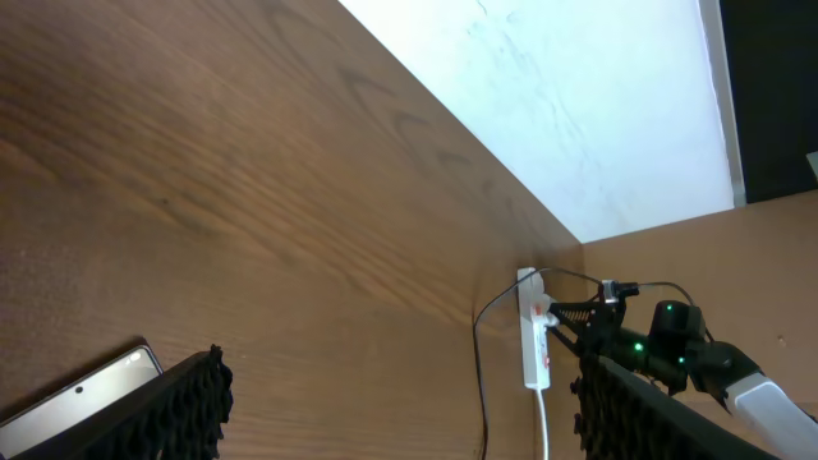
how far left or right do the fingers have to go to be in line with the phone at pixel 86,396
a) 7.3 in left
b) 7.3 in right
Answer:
a)
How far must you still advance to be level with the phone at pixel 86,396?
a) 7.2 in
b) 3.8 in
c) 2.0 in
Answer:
b)
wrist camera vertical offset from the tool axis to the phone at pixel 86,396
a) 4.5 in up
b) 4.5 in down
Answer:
b)
